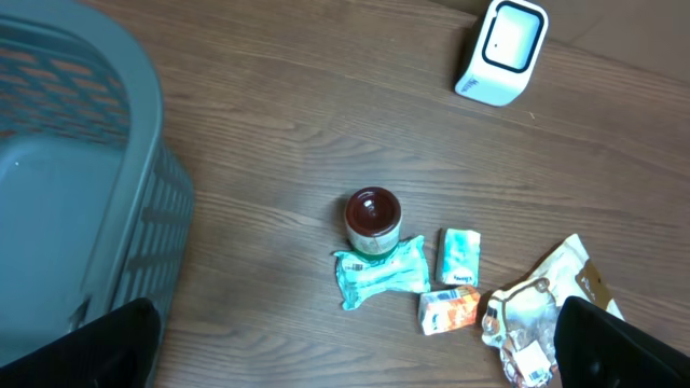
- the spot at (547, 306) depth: 48.4 centimetres
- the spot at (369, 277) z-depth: 44.7 centimetres
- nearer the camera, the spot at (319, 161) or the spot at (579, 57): The spot at (319, 161)
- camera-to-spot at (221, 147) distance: 47.4 centimetres
